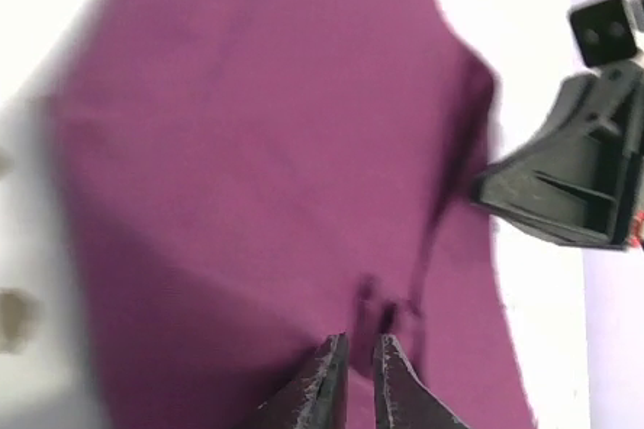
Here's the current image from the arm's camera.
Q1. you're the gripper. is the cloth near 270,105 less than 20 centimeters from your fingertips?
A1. yes

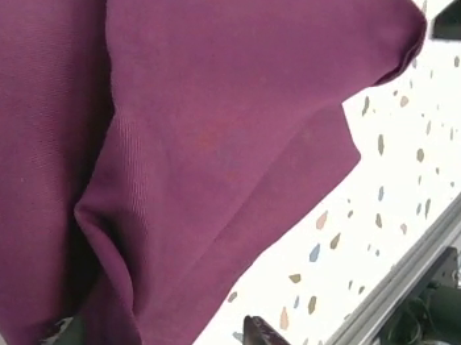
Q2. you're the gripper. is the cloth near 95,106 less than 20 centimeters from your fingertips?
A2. yes

